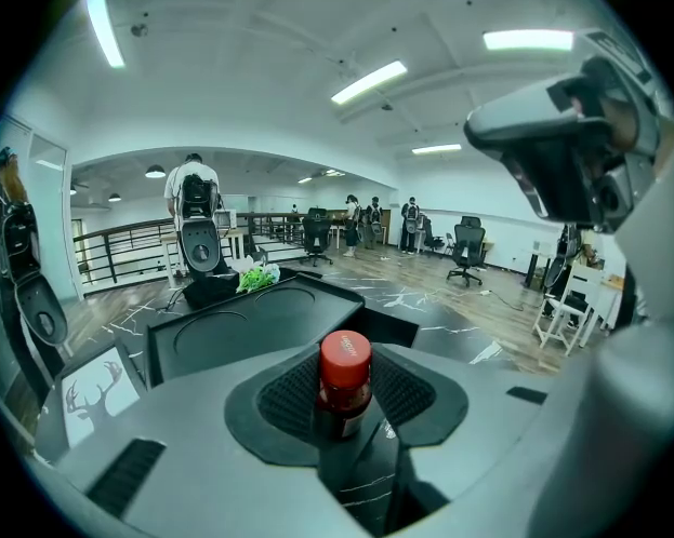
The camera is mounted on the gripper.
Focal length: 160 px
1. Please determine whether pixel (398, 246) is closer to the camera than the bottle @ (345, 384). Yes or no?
no
